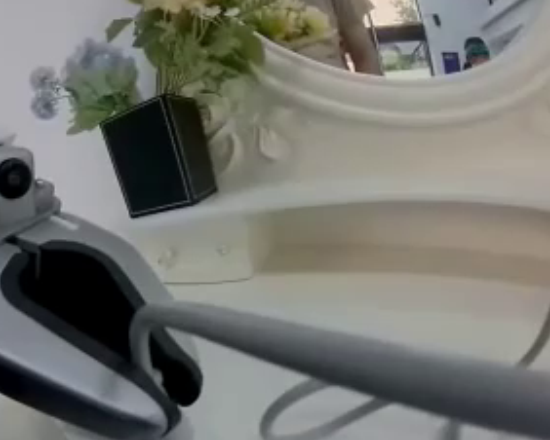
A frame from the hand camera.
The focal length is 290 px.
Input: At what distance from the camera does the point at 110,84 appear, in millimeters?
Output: 363
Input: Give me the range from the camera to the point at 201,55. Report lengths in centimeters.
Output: 30.4
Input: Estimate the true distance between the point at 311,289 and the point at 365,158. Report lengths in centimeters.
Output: 17.2
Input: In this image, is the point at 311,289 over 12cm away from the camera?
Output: Yep
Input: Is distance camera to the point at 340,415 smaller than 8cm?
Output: Nope
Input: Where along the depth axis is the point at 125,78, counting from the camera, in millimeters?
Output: 378
